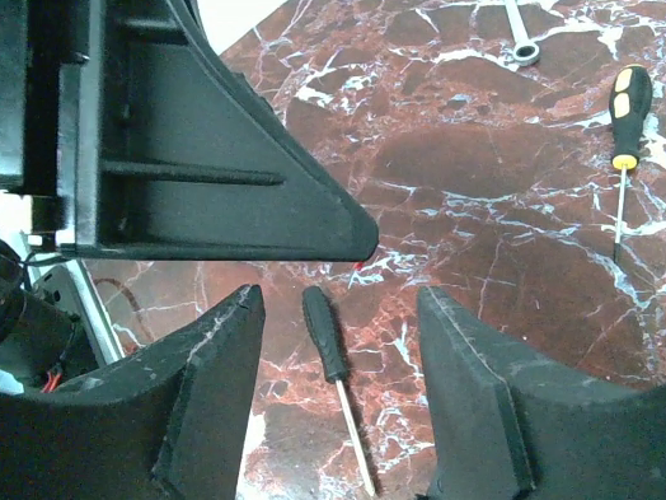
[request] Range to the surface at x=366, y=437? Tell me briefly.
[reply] 0.307 metres.
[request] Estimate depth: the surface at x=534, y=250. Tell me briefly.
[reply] About 0.330 metres.
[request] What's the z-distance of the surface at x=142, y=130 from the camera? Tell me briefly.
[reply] Depth: 0.135 metres.
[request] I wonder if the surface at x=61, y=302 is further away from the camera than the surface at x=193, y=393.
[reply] yes
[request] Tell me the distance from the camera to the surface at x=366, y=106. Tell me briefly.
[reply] Depth: 0.476 metres.
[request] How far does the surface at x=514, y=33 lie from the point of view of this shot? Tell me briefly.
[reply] The depth is 0.447 metres.
